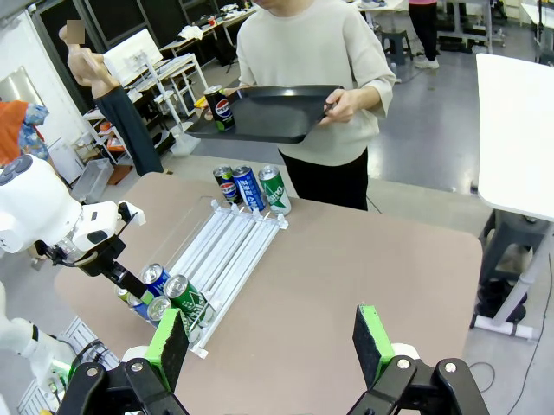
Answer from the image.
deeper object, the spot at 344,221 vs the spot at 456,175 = the spot at 456,175
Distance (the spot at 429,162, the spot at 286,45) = 171.4 cm
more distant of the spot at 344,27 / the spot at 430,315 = the spot at 344,27
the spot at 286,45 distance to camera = 74.1 cm
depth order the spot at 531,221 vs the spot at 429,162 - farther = the spot at 429,162
